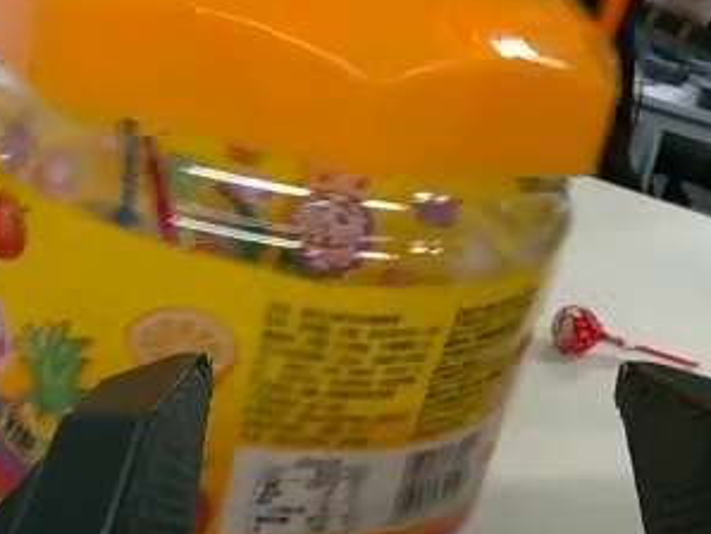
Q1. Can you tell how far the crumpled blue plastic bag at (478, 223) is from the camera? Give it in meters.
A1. crumpled blue plastic bag not found

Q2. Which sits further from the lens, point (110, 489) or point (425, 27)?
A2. point (425, 27)

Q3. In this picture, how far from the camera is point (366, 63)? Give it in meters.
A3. 0.147 m

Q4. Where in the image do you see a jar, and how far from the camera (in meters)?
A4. (277, 258), 0.154 m

